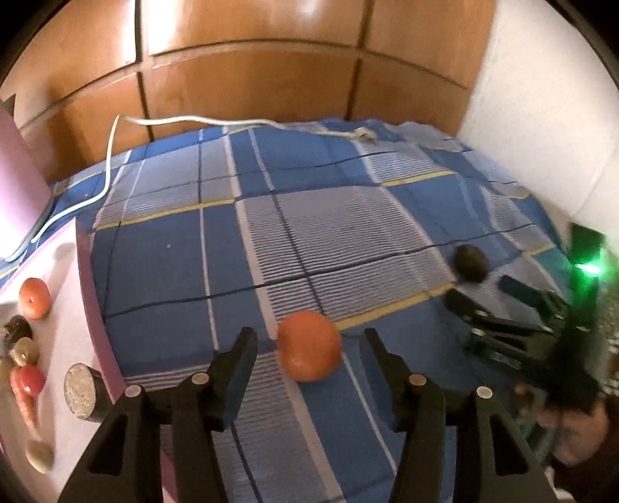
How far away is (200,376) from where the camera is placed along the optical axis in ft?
0.230

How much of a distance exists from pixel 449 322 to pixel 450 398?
124mm

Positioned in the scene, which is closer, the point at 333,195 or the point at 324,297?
the point at 324,297

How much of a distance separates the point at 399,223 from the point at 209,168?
9.15 inches

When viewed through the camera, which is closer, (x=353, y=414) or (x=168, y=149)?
(x=353, y=414)

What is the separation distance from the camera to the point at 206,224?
8.04 inches

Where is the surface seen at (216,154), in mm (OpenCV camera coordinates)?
(-124, -157, 278)

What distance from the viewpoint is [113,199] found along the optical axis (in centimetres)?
21.2

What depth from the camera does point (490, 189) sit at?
0.348 meters

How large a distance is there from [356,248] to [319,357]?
117mm

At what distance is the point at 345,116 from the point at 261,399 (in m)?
0.500

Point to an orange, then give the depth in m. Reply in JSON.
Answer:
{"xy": [309, 346], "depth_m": 0.117}

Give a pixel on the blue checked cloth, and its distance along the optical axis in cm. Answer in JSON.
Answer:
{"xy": [240, 263], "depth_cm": 18.3}

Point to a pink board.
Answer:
(65, 340)

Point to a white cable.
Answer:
(110,162)

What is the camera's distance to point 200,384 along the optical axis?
6.7 cm

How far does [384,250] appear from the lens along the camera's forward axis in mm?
208

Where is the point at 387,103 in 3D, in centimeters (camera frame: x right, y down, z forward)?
(17.3, -36.1, 40.2)

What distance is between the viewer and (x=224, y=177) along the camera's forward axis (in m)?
0.250

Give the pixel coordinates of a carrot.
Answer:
(25, 402)

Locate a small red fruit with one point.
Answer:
(31, 379)

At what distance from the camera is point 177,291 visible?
160 millimetres

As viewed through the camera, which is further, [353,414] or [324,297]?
[324,297]
